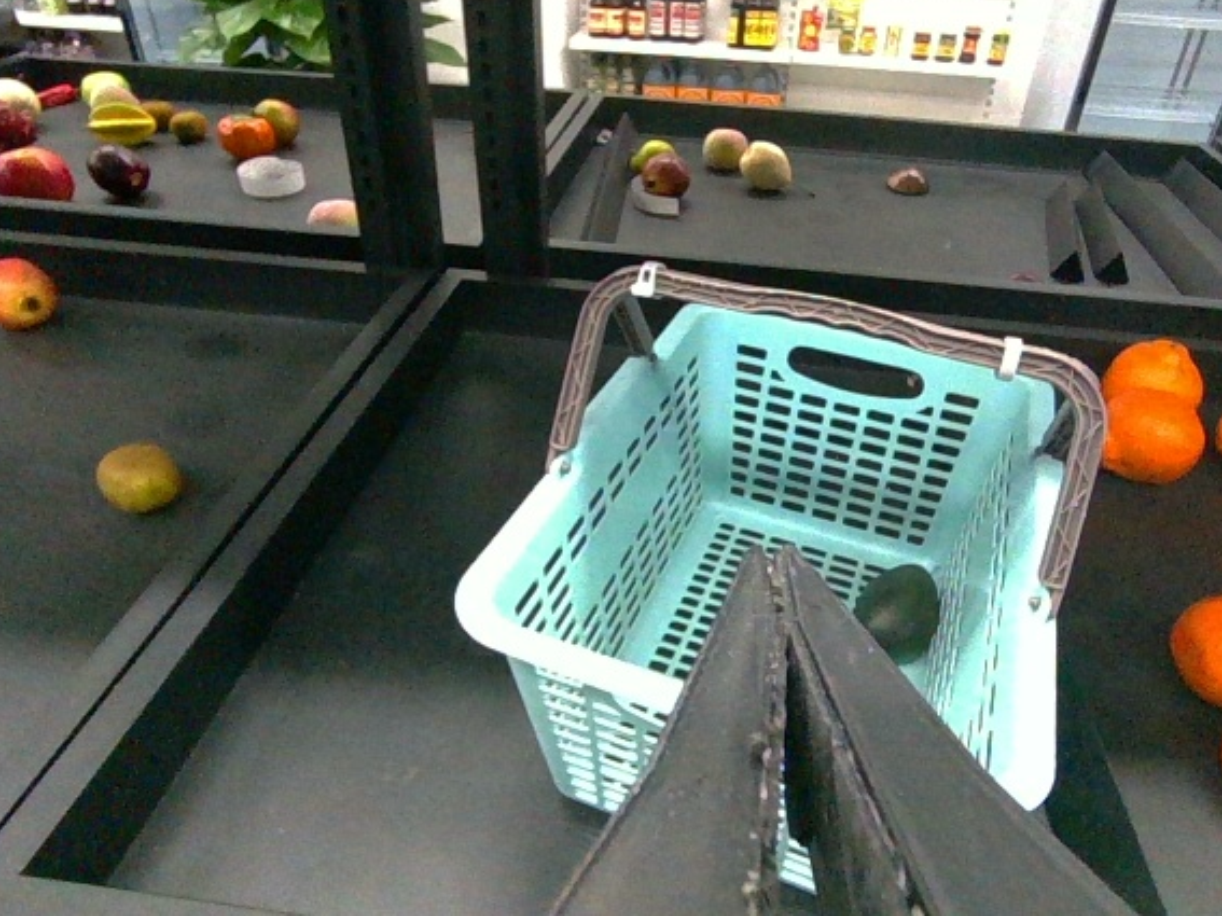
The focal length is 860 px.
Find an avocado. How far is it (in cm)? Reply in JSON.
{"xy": [901, 608], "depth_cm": 61.4}
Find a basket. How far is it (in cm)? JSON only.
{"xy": [848, 423], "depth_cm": 69.7}
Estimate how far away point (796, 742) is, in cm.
8.2
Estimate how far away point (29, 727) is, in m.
0.554
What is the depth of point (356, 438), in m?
0.769
